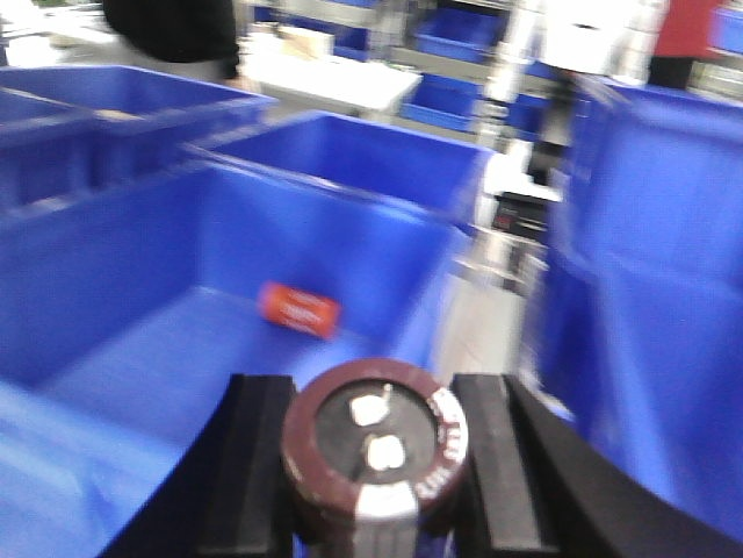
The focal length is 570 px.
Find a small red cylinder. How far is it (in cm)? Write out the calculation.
Position in the image: (300, 310)
Edge pixels: (292, 330), (304, 291)
Apparent size = sqrt((304 - 292)^2 + (330 - 291)^2) = 41 px
True size: about 4.5 cm
Depth = focal length * true size / apparent size = 570 * 4.5 / 41 = 62.6 cm
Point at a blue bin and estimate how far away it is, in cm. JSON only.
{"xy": [151, 337], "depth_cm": 56.8}
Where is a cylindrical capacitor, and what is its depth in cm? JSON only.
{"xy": [374, 448], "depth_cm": 8.3}
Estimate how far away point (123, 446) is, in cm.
24.9
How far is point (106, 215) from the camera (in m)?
0.499
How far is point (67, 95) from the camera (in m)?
0.937
